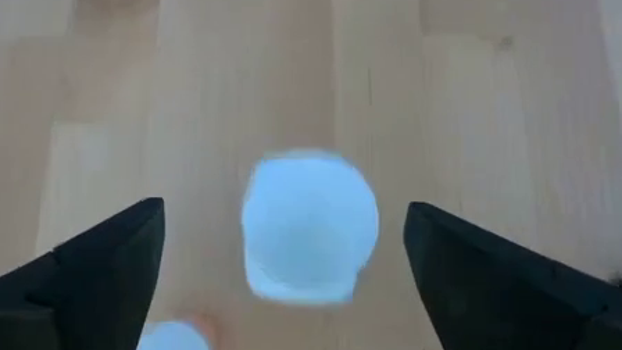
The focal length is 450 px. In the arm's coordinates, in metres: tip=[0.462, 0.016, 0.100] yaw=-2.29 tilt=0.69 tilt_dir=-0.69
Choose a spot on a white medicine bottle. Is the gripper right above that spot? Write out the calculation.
White medicine bottle: at (308, 228)
Where the gripper would land: (283, 233)
Error right in the image ≈ 0.006 m
Error up in the image ≈ 0.002 m
Image right, in the arm's axes = (cos(yaw), sin(yaw)) = (cos(-2.29), sin(-2.29)) = (-0.659, -0.752)
Image up, in the arm's axes = (-sin(yaw), cos(yaw)) = (0.752, -0.659)
Move = error right × image right + error up × image up = 0.006 × (-0.659, -0.752) + 0.002 × (0.752, -0.659) = (-0.002, -0.006) m
New position = tip + move = (0.462, 0.016) + (-0.002, -0.006) = (0.460, 0.010) m
Length of the move = √((-0.002)² + (-0.006)²) = 0.006 m
Lined up (within 0.02 m)? 0.006 < 0.02, so yes
